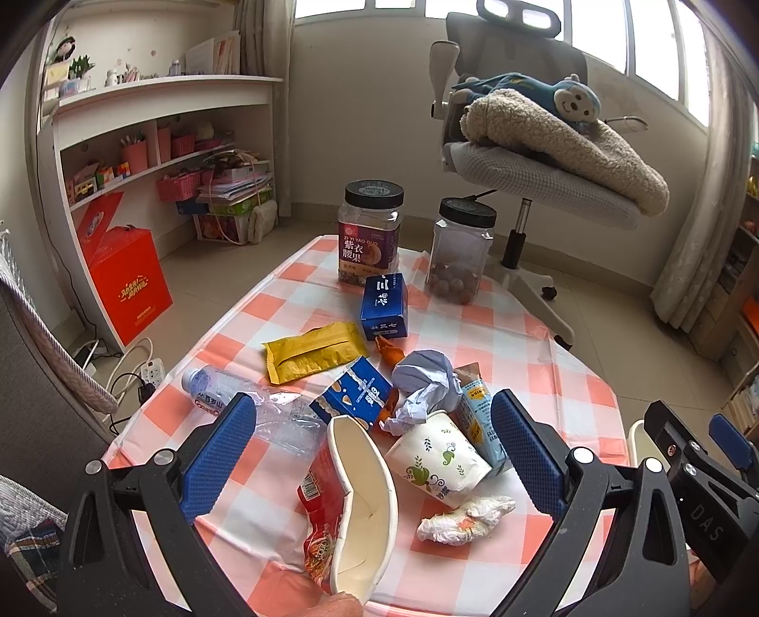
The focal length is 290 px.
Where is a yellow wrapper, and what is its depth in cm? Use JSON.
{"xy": [316, 351], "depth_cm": 36.5}
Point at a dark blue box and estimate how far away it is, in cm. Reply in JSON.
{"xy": [384, 306], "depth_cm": 39.5}
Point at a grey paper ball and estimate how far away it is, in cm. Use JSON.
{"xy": [425, 380], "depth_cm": 27.8}
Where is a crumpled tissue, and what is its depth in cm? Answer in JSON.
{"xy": [465, 520], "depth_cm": 19.7}
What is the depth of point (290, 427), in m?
0.29
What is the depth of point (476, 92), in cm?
56.4
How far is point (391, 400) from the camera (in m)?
0.31
